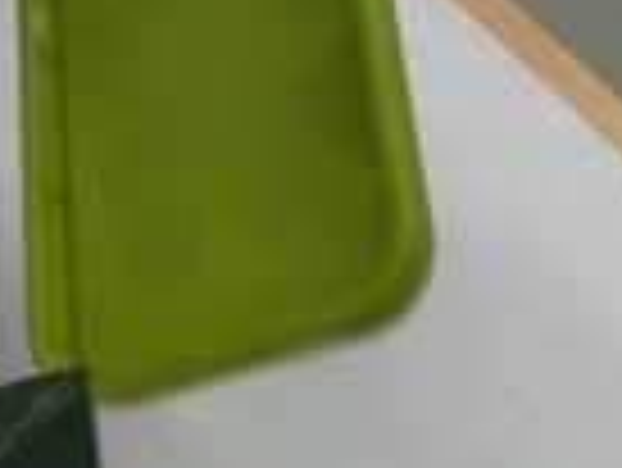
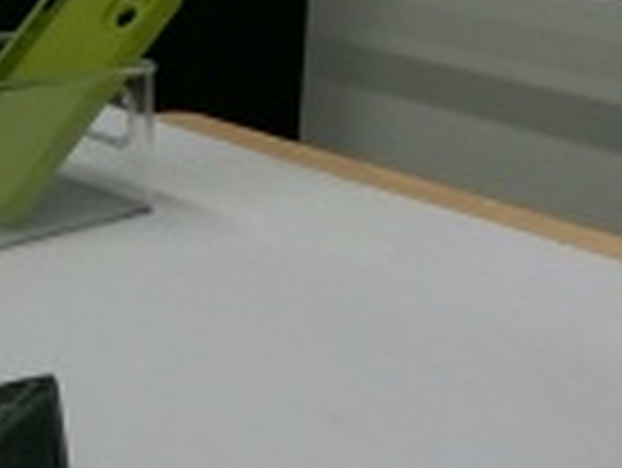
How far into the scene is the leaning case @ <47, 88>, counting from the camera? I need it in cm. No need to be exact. 46 centimetres
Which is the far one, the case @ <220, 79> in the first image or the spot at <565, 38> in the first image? the spot at <565, 38> in the first image
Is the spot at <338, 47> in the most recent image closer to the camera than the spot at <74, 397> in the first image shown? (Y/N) N
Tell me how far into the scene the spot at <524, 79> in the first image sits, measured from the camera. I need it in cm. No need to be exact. 51 centimetres
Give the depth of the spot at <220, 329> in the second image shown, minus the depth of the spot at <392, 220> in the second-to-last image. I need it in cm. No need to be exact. 24 centimetres
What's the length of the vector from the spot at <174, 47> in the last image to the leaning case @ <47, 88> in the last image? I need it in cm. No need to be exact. 125 centimetres
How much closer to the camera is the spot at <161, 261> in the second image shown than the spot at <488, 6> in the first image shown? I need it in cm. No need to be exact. 14 centimetres
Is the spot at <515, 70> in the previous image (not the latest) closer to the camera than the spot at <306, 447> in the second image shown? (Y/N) N
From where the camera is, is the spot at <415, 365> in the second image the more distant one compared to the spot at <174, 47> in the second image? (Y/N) N
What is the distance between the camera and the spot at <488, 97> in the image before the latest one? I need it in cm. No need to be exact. 48 centimetres
